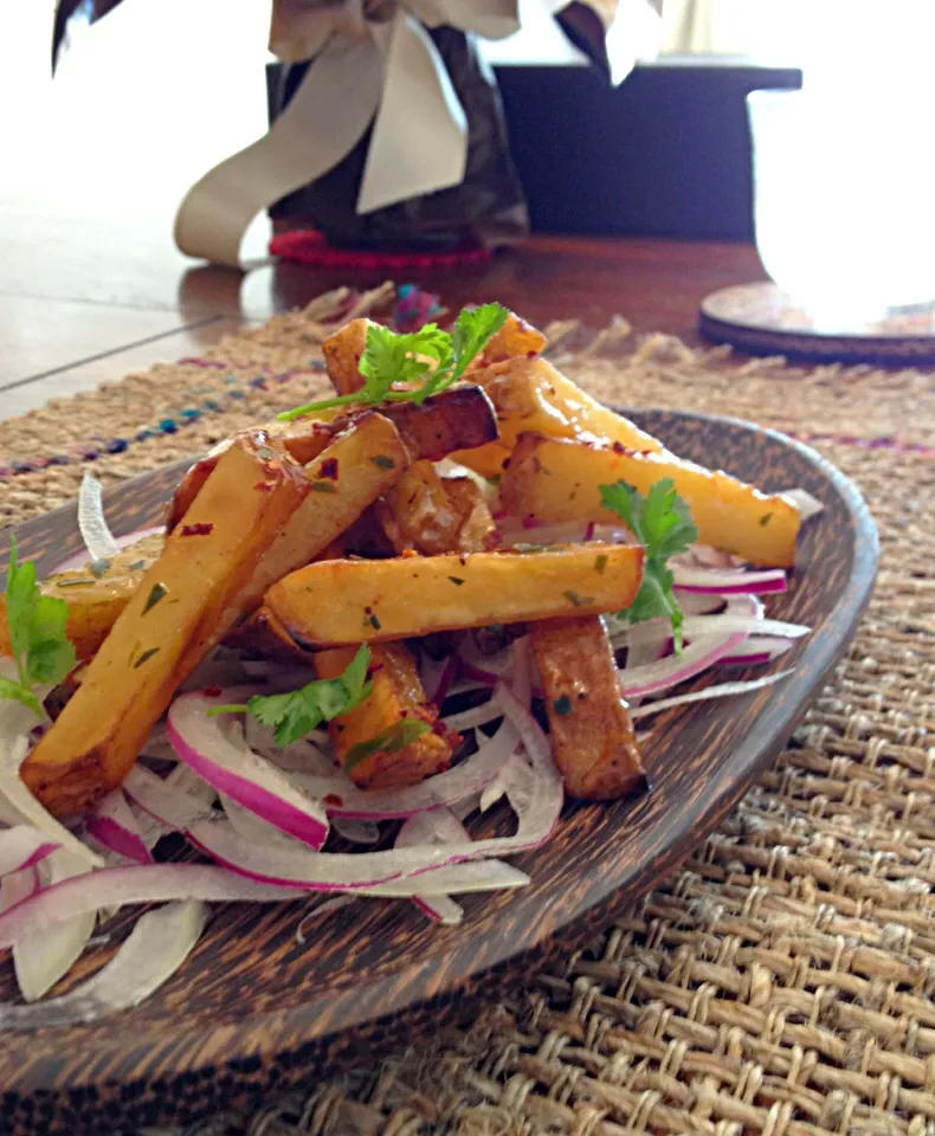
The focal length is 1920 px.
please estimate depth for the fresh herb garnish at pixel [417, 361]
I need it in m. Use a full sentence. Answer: The z-distance from the camera to the fresh herb garnish at pixel [417, 361] is 0.337 meters.
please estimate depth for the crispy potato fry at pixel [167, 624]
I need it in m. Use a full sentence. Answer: The z-distance from the camera to the crispy potato fry at pixel [167, 624] is 0.291 meters.
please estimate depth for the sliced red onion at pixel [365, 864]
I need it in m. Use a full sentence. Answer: The z-distance from the camera to the sliced red onion at pixel [365, 864] is 0.287 meters.
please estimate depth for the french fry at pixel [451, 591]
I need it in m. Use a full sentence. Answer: The z-distance from the camera to the french fry at pixel [451, 591] is 0.303 meters.
